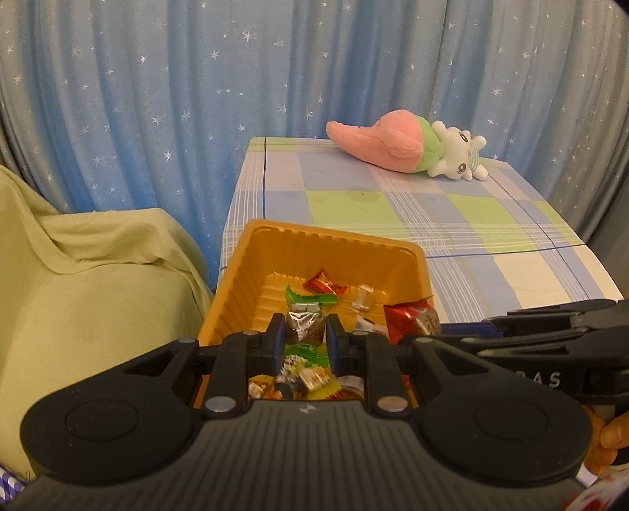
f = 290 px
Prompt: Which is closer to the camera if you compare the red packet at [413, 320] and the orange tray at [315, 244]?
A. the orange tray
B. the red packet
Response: B

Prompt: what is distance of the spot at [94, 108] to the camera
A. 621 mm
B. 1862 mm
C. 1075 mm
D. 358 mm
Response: A

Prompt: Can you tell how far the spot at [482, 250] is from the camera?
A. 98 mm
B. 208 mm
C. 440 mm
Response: C

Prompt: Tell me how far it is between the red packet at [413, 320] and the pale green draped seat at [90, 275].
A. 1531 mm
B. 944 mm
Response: B

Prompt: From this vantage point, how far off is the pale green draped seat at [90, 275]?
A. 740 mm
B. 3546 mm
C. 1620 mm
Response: A

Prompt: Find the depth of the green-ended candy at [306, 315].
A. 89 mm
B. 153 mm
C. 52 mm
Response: B

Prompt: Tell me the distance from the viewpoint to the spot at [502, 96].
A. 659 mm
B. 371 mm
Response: A

